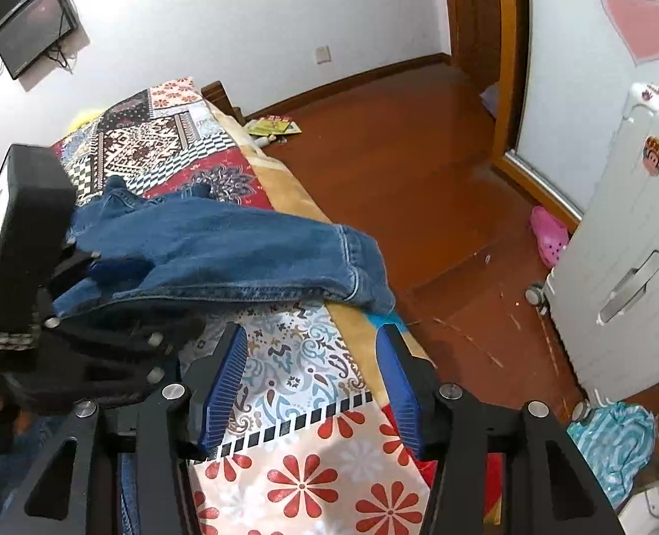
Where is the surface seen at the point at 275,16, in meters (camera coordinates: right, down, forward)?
(-0.236, -1.204, 1.098)

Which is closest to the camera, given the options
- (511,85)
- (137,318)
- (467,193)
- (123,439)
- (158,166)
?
(123,439)

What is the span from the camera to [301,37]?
1.239 meters

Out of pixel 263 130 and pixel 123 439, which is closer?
pixel 123 439

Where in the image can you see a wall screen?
(14, 1)

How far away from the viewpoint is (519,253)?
0.783 meters

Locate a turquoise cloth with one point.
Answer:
(617, 441)

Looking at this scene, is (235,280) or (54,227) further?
(235,280)

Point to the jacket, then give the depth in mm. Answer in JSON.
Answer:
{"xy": [218, 245], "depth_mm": 238}

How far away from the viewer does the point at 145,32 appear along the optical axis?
88.3 cm

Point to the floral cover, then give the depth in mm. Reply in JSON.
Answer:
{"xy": [307, 475], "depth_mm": 147}

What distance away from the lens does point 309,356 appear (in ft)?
0.657

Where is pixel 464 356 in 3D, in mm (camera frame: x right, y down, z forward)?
(326, 214, 673)

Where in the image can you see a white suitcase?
(642, 245)

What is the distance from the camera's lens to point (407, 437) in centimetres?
7.5

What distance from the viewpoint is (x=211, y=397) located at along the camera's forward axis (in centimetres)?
7.6

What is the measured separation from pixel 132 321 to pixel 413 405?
19.2 cm

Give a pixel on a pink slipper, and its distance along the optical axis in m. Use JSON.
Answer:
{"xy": [549, 235], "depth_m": 0.734}

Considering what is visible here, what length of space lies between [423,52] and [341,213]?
4.676ft

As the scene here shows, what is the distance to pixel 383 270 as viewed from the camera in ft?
0.868

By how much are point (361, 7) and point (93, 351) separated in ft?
5.964

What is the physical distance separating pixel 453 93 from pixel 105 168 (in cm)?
160.6

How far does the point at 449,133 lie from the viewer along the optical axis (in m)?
1.156
